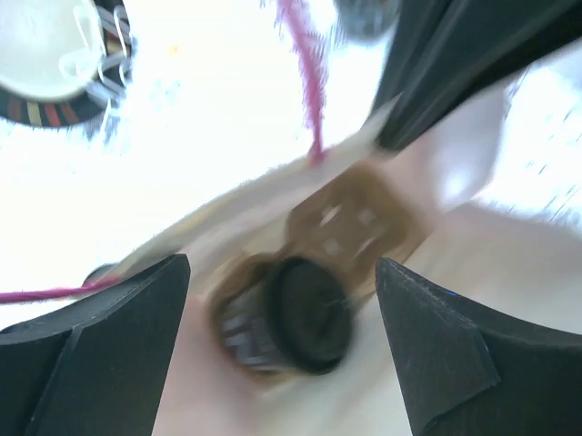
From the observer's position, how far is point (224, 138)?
0.431 m

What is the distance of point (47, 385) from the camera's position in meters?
0.063

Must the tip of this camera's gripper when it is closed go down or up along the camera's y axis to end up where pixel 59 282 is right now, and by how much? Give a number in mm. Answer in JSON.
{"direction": "down", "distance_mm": 66}

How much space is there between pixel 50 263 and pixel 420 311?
20.99 inches

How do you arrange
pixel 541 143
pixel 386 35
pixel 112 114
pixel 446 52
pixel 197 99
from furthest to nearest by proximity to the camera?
pixel 112 114, pixel 197 99, pixel 386 35, pixel 541 143, pixel 446 52

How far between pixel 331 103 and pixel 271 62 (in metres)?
0.094

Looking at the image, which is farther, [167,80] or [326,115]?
[167,80]

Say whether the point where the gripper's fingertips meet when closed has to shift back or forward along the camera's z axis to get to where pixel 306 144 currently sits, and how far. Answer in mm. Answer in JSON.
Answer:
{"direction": "forward", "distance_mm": 250}

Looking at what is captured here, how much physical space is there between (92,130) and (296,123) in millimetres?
293

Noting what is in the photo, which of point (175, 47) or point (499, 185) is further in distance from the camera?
point (175, 47)

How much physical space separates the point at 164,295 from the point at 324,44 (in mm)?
374

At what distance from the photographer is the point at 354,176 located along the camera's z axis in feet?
1.196

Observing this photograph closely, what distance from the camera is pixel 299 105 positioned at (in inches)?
16.02

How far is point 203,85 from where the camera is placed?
44.9 cm

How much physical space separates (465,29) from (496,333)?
61 millimetres

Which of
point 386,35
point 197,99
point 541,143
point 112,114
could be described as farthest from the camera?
point 112,114

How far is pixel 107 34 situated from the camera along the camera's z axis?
0.443 meters

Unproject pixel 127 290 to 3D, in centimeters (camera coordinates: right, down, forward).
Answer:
(-4.5, 2.0, 10.2)

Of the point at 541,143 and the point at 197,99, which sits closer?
the point at 541,143

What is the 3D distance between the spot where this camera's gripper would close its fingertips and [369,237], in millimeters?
227

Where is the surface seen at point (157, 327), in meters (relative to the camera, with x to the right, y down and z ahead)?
(-0.041, 0.035, 0.117)

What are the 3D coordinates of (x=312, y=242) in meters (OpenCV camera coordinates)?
(0.029, 0.022, 0.358)

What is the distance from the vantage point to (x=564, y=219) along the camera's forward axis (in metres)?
0.319

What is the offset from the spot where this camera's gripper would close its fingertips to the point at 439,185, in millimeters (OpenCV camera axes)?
(153, -53, 197)

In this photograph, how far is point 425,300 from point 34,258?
563 millimetres

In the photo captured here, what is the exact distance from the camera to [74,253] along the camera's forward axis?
0.479 m

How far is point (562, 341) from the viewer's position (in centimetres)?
6.4
